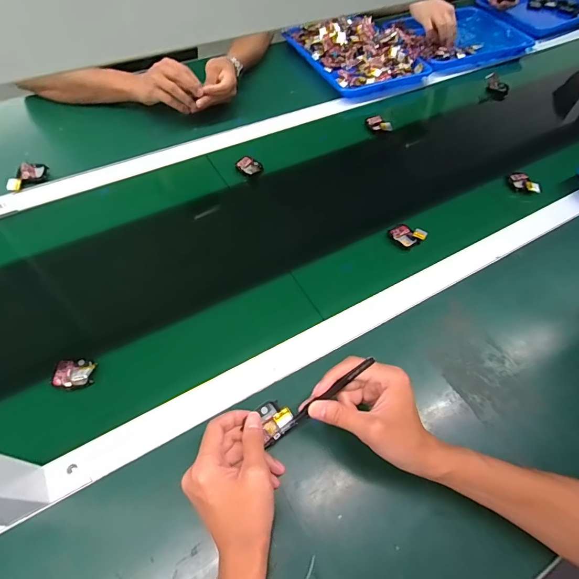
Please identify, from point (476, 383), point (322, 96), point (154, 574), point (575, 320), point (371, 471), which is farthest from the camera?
point (322, 96)

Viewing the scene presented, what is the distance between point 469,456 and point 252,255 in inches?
25.22

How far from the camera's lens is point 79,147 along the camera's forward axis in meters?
0.69

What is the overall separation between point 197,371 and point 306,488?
316 mm

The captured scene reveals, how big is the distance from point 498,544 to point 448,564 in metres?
0.06

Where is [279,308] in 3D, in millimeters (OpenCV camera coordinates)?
(-18, 34, 648)

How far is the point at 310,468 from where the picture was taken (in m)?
0.40

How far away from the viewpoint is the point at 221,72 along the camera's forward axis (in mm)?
717

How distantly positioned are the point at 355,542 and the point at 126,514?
0.759 ft

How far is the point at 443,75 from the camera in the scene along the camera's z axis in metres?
0.86

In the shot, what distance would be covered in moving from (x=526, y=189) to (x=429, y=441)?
53.2cm

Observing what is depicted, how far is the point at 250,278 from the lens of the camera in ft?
2.95

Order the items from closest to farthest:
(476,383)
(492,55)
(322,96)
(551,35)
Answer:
(476,383) → (322,96) → (492,55) → (551,35)

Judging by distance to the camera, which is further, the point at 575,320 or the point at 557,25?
the point at 557,25

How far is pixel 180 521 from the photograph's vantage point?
0.37m

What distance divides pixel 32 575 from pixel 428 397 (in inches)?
17.36

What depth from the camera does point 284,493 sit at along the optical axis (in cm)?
38.5

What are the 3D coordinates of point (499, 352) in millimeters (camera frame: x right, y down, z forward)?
(276, 83, 488)

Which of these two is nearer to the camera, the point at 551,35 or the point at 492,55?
the point at 492,55

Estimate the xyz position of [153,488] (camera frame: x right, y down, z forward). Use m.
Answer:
(-0.140, 0.206, 0.383)

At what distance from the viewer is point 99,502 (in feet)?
1.23

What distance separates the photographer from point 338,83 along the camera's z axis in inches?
32.15

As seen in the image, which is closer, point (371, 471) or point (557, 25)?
point (371, 471)
